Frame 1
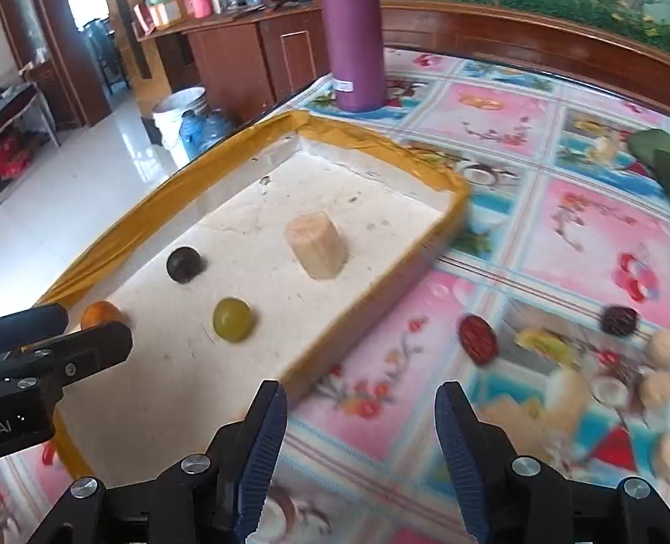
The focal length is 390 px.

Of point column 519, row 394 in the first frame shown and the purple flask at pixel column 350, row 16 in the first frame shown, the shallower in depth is point column 519, row 394 in the first frame shown.
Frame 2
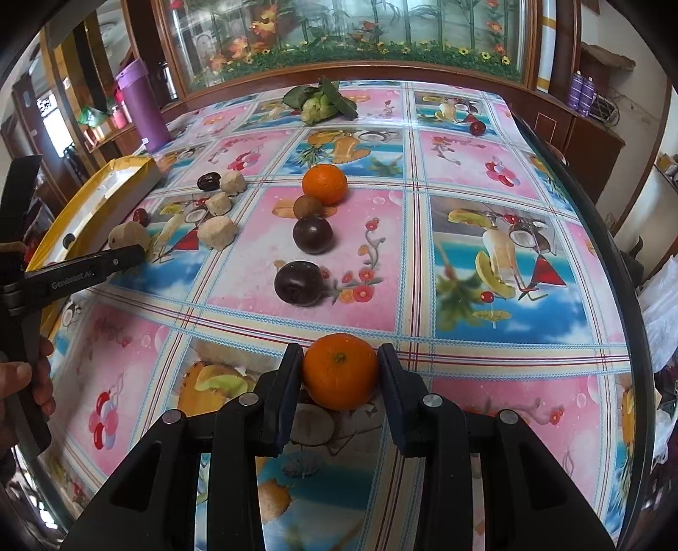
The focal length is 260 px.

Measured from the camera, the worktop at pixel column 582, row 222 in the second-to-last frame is 259 millimetres away.
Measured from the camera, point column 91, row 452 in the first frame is 191 millimetres away.
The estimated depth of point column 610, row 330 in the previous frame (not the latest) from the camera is 190 millimetres.
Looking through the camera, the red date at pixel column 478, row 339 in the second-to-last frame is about 195 millimetres away.
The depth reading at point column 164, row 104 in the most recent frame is 1053 millimetres.
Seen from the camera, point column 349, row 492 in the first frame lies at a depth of 166 millimetres.
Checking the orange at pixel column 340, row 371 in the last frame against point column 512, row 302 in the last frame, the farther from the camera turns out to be point column 512, row 302 in the last frame.
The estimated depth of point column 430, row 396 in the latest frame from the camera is 78 millimetres.
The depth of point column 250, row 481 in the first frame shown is 77 millimetres.
